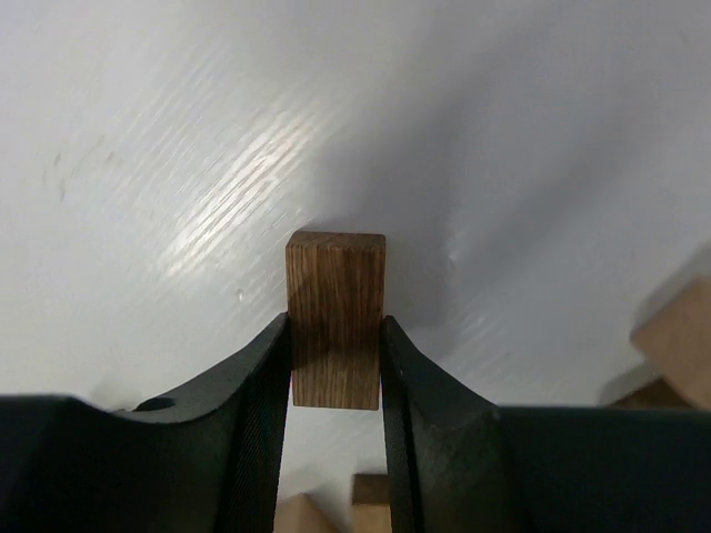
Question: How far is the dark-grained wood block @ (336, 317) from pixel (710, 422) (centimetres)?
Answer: 10.5 centimetres

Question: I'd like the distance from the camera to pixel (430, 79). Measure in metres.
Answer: 0.120 metres

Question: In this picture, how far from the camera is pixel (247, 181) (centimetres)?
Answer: 13.5 centimetres

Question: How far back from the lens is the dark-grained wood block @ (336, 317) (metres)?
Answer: 0.132 metres

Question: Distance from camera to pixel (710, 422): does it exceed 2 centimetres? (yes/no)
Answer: Yes

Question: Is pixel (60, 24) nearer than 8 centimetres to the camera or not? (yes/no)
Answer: No

